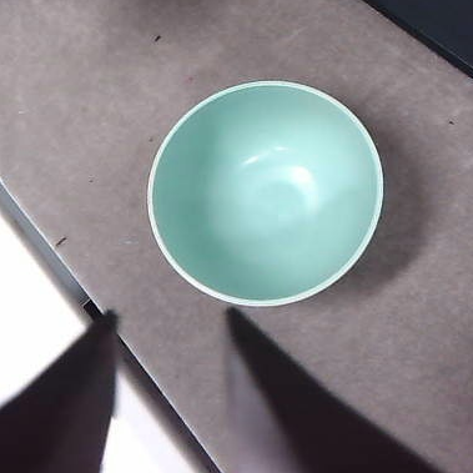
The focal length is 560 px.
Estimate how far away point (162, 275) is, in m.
0.349
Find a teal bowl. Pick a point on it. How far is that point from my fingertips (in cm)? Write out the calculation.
Where the fingertips would meet: at (173, 328), depth ≈ 12.3 cm
Teal bowl: at (265, 187), depth ≈ 33.9 cm
Forward = object depth − fingertip depth = 33.9 − 12.3 = 21.6 cm
Right of the fingertips ≈ 5.7 cm
Down from the fingertips ≈ -3.3 cm
Distance = √(forward² + right² + down²) = √(21.6² + 5.7² + (-3.3)²) = 22.6 cm
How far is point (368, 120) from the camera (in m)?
0.337
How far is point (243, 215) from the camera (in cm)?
33.9
